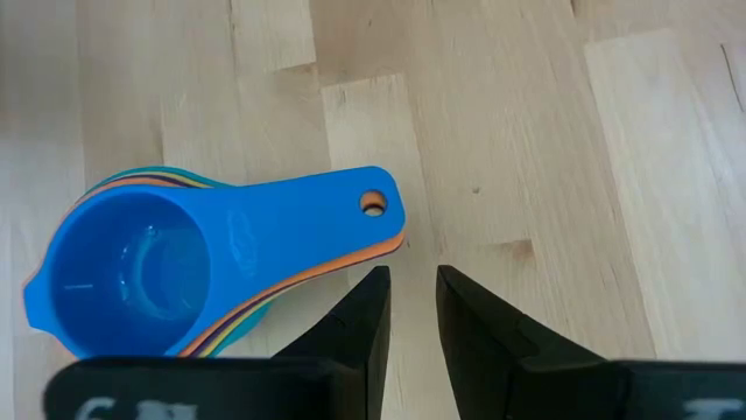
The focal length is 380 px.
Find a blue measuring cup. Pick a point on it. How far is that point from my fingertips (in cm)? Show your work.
Where the fingertips would meet: pixel (411, 280), depth ≈ 11.0 cm
Blue measuring cup: pixel (218, 233), depth ≈ 13.6 cm
Ahead = object depth - fingertip depth = 13.6 - 11.0 = 2.6 cm
Right of the fingertips ≈ -6.7 cm
Down from the fingertips ≈ -1.2 cm
Distance = sqrt(ahead^2 + right^2 + down^2) = sqrt(2.6^2 + (-6.7)^2 + (-1.2)^2) = 7.3 cm
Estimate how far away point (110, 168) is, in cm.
21.1
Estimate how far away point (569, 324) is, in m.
0.183
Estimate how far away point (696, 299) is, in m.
0.180
